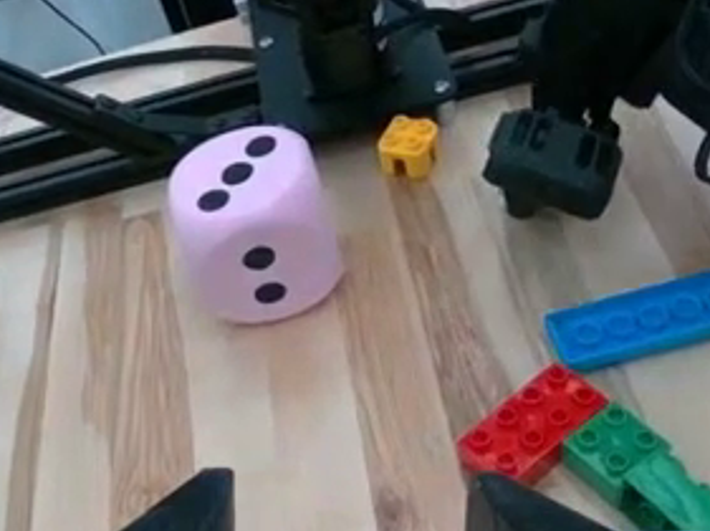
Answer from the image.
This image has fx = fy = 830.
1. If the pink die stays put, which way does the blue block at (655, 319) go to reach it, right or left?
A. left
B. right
A
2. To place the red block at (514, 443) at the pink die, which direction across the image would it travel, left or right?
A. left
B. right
A
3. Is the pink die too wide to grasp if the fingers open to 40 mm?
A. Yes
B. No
A
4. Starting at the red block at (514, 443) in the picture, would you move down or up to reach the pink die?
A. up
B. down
A
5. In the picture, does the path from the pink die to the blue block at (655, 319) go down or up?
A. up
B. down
B
